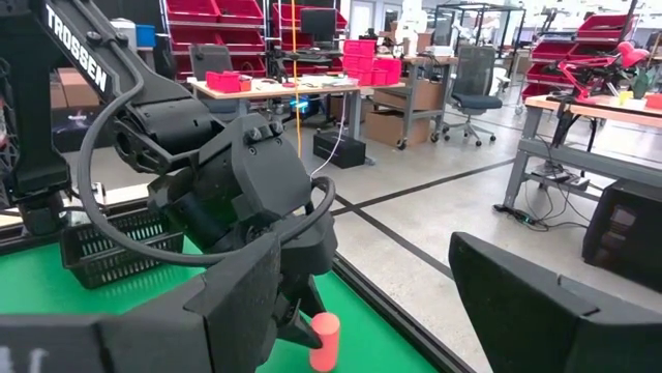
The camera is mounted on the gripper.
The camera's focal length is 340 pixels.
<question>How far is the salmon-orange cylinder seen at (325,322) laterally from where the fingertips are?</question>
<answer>Probably 2.0cm to the left.</answer>
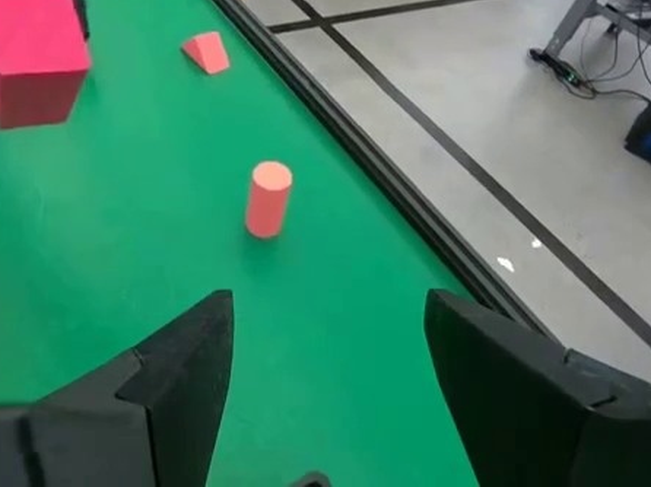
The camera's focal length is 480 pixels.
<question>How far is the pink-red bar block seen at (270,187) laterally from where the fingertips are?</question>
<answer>Probably 2.2cm to the left.</answer>
